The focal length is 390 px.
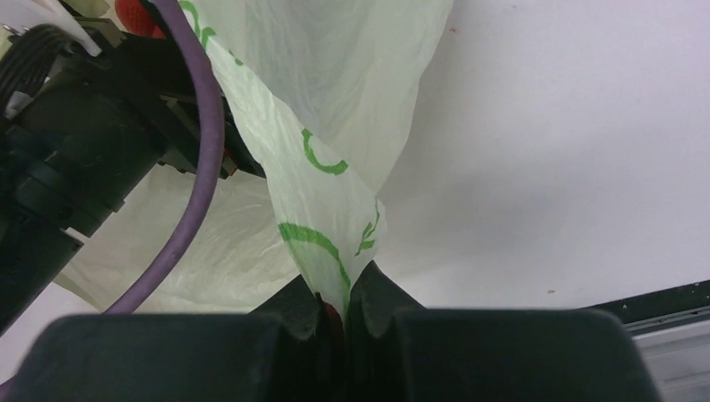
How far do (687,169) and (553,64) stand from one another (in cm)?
12.5

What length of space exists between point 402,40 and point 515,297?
209 mm

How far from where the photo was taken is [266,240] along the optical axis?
29.1 cm

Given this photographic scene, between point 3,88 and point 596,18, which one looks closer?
point 3,88

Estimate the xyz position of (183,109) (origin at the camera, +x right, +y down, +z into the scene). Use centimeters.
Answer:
(-8.4, -4.5, 18.9)

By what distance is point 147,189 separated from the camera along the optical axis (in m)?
0.299

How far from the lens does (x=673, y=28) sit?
27.5 cm

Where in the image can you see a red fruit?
[133,4]

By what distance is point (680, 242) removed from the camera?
0.290 meters

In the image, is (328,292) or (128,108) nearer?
(328,292)

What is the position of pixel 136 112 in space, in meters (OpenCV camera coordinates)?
(-0.098, -0.040, 0.173)

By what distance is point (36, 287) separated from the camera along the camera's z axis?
15.8cm

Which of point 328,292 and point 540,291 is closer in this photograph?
point 328,292

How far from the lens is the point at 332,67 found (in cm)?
25.7

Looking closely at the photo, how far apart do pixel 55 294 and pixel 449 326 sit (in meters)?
0.402

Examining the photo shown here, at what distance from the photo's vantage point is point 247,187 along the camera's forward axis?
0.286 meters

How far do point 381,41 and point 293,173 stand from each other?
7.43 inches

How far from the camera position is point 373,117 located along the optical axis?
0.259 m
